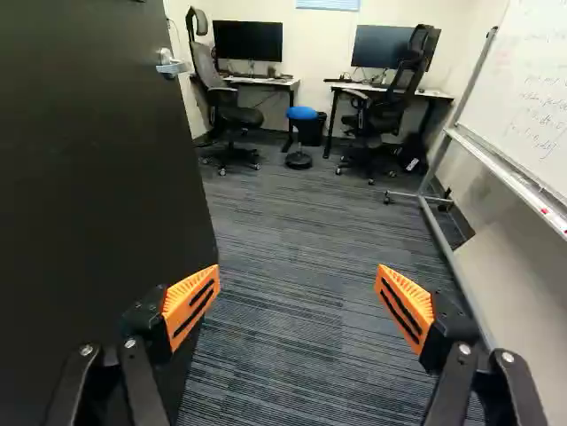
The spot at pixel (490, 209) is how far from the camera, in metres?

1.37

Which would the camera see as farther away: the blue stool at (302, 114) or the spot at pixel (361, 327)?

blue stool at (302, 114)

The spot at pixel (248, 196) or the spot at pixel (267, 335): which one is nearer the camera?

spot at pixel (267, 335)

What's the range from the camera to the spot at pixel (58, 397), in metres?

0.08

